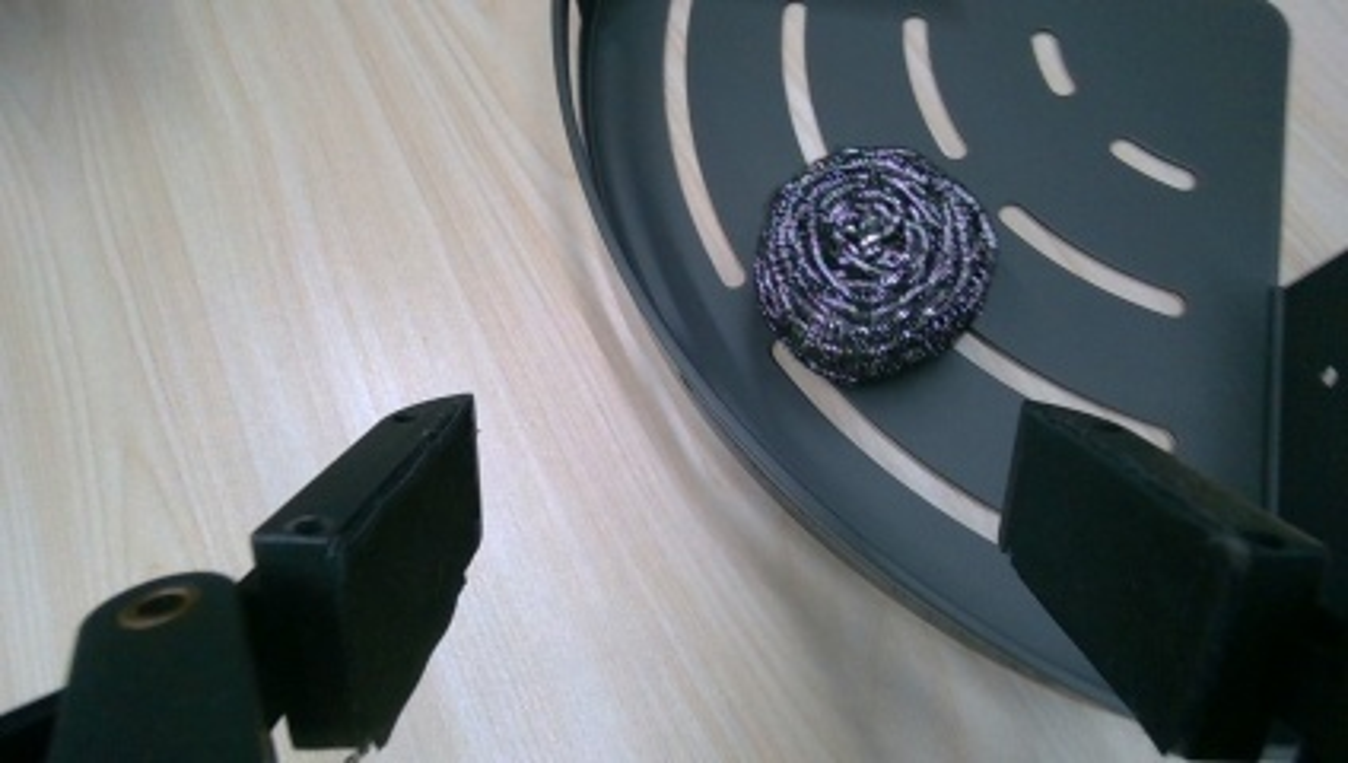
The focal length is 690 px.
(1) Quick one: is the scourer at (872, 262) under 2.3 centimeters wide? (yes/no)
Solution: No
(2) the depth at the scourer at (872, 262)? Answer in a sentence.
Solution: The camera sees the scourer at (872, 262) at a depth of 164 millimeters.
